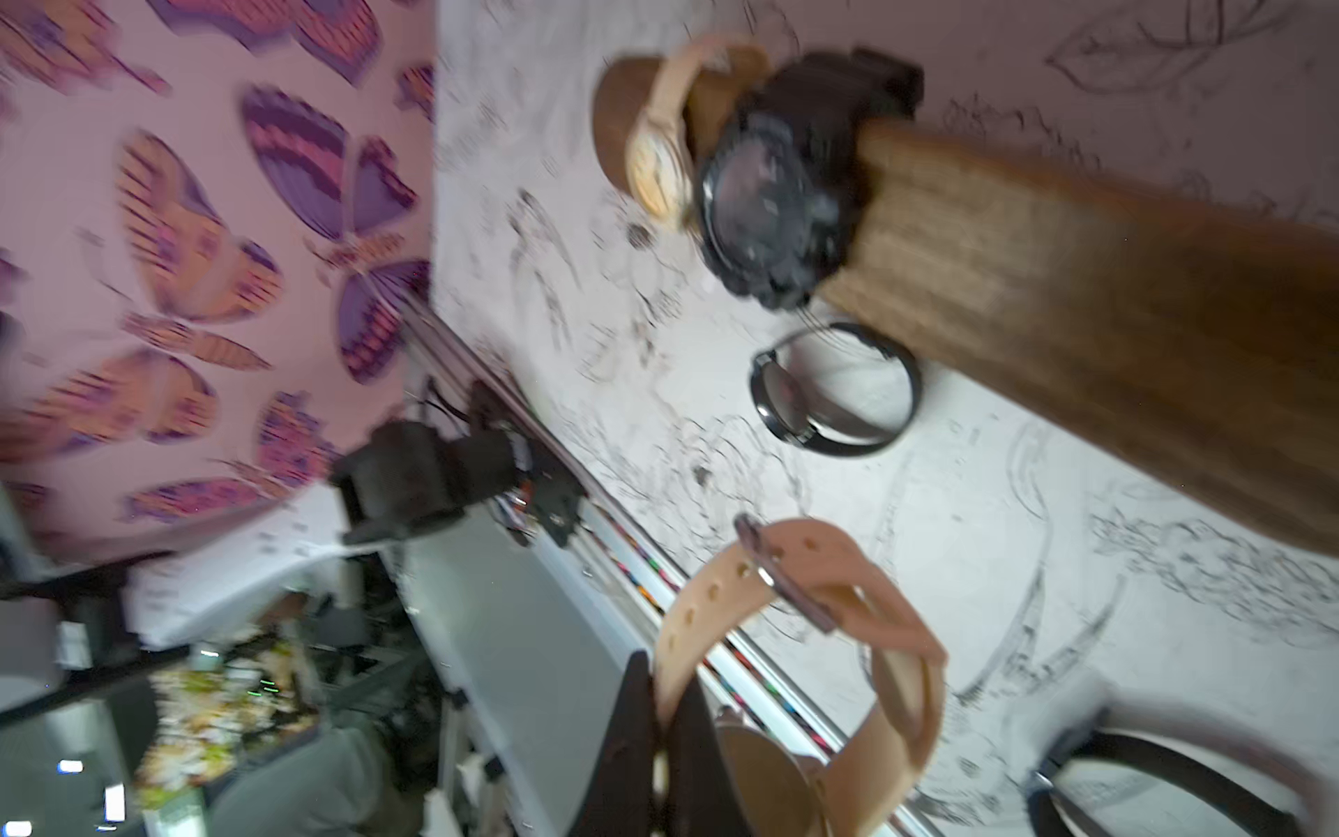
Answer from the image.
Someone ordered these by distance from the lens, farthest first: the beige watch at x=657, y=158, then the tan-strapped watch at x=760, y=565. Is that wrong or correct?
Answer: Correct.
If a banner gradually covered the image from the top down, which of the tan-strapped watch at x=760, y=565 or the black watch at x=778, y=178 would be hidden first?
Answer: The black watch.
